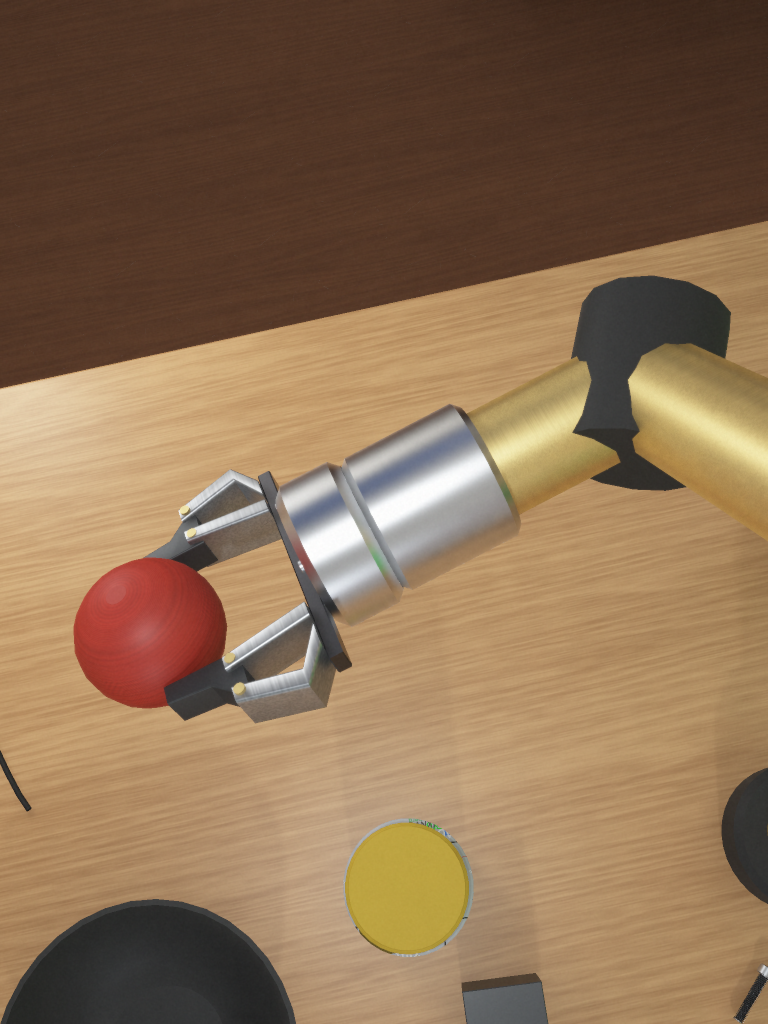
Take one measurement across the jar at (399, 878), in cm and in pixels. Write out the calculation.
True size ≈ 6.4 cm
Edges: (361, 840), (455, 934)
Apparent size = √((455 − 361)² + (934 − 840)²) = 133 px
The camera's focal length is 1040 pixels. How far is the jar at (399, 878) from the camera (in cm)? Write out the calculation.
Distance from the camera = focal length × true size ÷ apparent size = 1040 × 6.4 ÷ 133 = 50.0 cm
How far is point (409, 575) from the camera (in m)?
0.405
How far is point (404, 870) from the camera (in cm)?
51.3
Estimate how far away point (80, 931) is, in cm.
56.0
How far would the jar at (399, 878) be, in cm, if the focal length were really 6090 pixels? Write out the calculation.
Distance from the camera = focal length × true size ÷ apparent size = 6090 × 6.4 ÷ 133 = 293.1 cm
